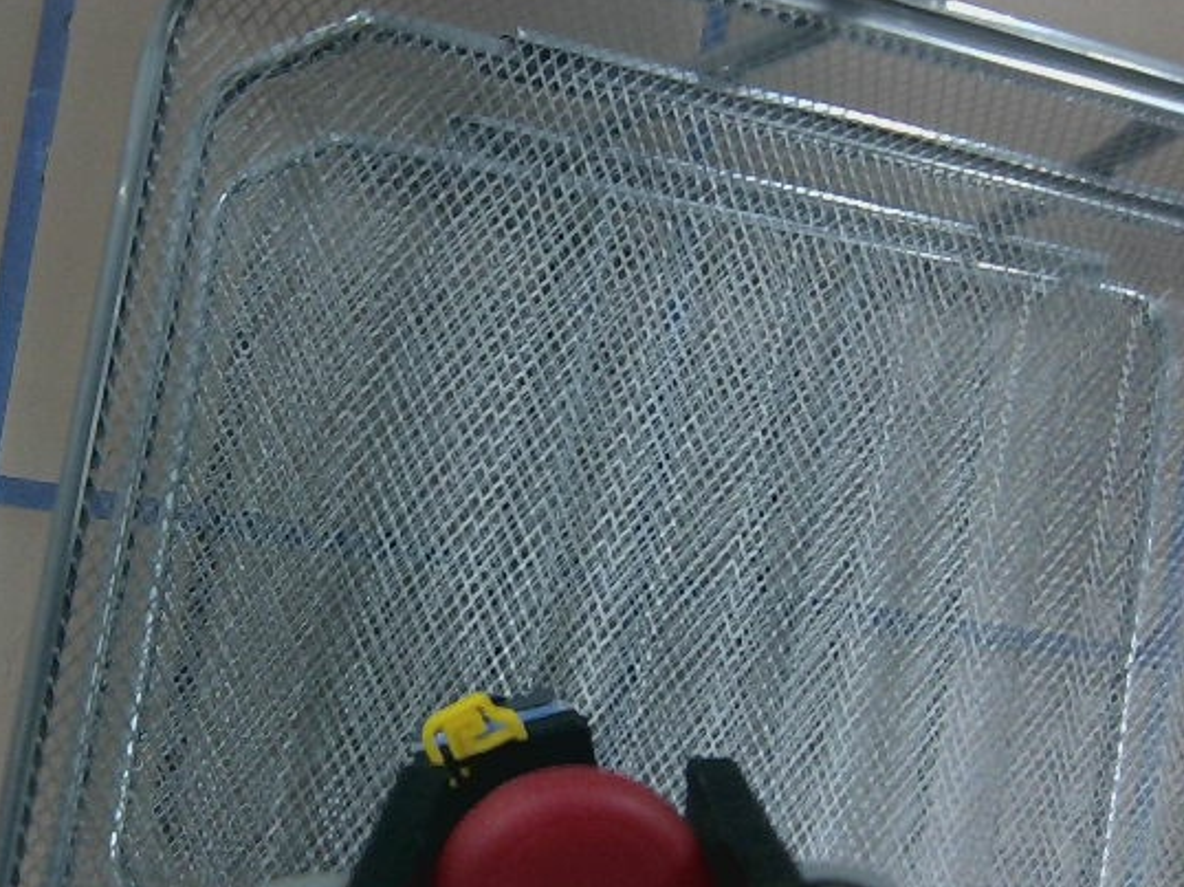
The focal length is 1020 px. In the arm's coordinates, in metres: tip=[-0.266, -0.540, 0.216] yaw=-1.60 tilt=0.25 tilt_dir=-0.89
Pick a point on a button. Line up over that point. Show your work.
Button: pixel (573, 883)
Where the gripper would land: (563, 821)
Error right in the picture ~ -0.006 m
Error up in the picture ~ 0.001 m
Picture right, in the arm's axes = (cos(yaw), sin(yaw)) = (cos(-1.60), sin(-1.60)) = (-0.029, -1.000)
Picture up, in the arm's axes = (-sin(yaw), cos(yaw)) = (1.000, -0.029)
Move = error right * picture right + error up * picture up = -0.006 * (-0.029, -1.000) + 0.001 * (1.000, -0.029) = (0.001, 0.006) m
Goal = tip + move = (-0.266, -0.540) + (0.001, 0.006) = (-0.265, -0.534) m
Distance to move = sqrt(0.001**2 + 0.006**2) = 0.006 m
Already lined up (within 0.02 m)? 0.006 < 0.02, so yes
